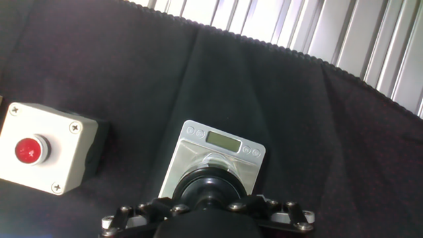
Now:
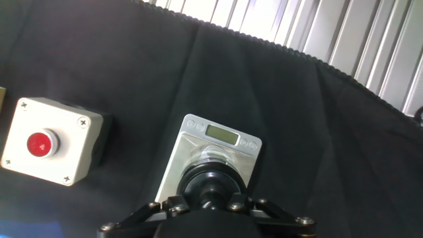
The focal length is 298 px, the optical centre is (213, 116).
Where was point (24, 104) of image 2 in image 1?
[15, 109]
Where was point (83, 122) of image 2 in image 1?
[75, 127]
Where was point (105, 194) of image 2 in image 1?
[101, 204]
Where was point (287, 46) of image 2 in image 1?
[291, 48]
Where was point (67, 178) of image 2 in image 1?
[57, 187]
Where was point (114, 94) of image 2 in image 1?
[111, 101]
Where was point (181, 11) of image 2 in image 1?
[180, 15]
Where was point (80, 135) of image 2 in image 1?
[71, 141]
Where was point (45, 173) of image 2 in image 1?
[35, 181]
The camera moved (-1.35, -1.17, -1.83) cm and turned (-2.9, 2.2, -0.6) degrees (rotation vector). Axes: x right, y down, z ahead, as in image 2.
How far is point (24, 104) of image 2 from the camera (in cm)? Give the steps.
Same point in image 1: (15, 109)
Lens distortion: small
Corrected for the turn = (15, 109) rotated by (2.9, -2.2, 0.6) degrees = (-2, 91)
Shift in x = -2 - 24 = -26 px
Pixels from centre = -2 - 213 = -215 px
Depth = (focal length * move right - pixels from centre * move ahead) / shift = (298 * (-1.35) - (-215) * (-1.83)) / (-26) = (-402.3 - 393.45) / (-26) = -795.75 / (-26) = 30.6 cm
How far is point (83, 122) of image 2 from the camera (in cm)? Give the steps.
Same point in image 1: (75, 127)
Lens distortion: small
Corrected for the turn = (75, 127) rotated by (2.9, -2.2, 0.6) degrees = (61, 110)
Shift in x = 61 - 83 = -22 px
Pixels from centre = 61 - 213 = -152 px
Depth = (focal length * move right - pixels from centre * move ahead) / shift = (298 * (-1.35) - (-152) * (-1.83)) / (-22) = (-402.3 - 278.16) / (-22) = -680.46 / (-22) = 30.9 cm
